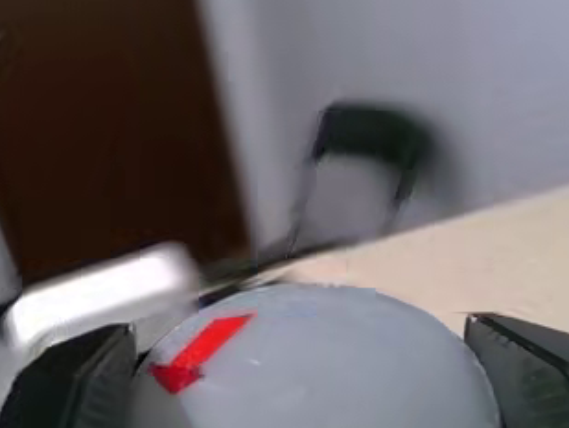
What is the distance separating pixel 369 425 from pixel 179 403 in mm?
23

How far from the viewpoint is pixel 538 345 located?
0.271 feet

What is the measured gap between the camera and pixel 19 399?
0.237 ft

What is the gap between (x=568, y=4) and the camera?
93.0 cm

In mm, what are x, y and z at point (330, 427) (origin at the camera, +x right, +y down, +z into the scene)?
(5, 24, 81)

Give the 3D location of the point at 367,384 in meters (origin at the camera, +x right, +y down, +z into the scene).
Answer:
(0.010, 0.021, 0.086)

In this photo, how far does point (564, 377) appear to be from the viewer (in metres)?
0.073

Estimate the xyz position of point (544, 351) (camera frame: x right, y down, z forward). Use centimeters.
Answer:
(2.9, 1.5, 8.1)

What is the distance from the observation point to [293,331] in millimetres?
94

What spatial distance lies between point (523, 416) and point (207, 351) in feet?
0.131

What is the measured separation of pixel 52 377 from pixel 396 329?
0.044m

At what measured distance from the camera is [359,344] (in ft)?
0.300

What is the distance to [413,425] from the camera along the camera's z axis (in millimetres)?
83

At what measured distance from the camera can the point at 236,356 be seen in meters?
0.091

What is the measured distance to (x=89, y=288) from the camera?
0.168 metres
